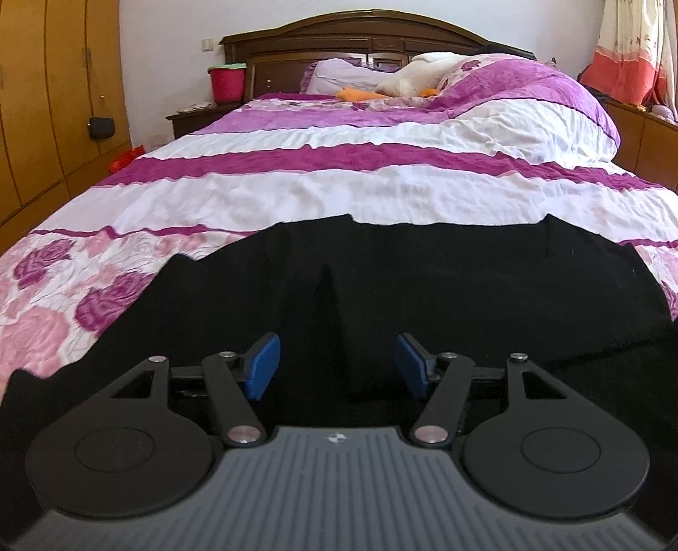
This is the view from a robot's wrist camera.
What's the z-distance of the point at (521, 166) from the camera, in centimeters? The depth is 53.7 centimeters.
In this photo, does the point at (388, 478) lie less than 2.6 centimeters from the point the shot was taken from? no
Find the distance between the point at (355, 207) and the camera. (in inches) 14.8 inches or so.
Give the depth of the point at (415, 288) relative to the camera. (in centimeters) Depth: 24.5 centimeters.
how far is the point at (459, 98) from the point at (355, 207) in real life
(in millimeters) approx 945 millimeters
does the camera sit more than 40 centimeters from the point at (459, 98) yes
